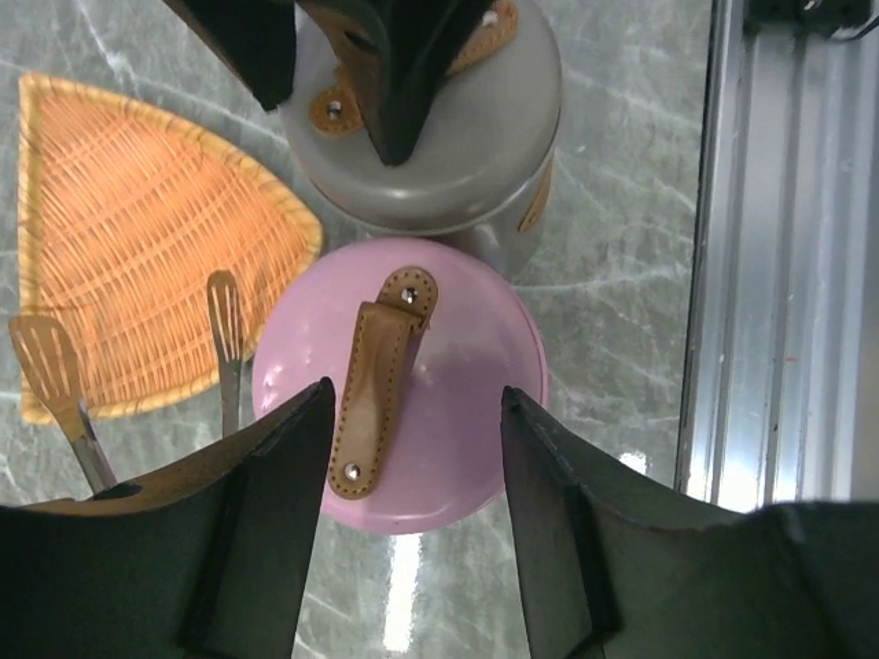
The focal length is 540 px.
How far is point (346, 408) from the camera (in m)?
0.183
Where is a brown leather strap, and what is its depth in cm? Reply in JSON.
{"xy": [394, 319], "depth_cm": 17.4}
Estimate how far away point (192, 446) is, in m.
0.368
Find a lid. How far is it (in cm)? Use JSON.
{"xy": [474, 346], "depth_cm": 18.1}
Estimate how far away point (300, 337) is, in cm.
19.0
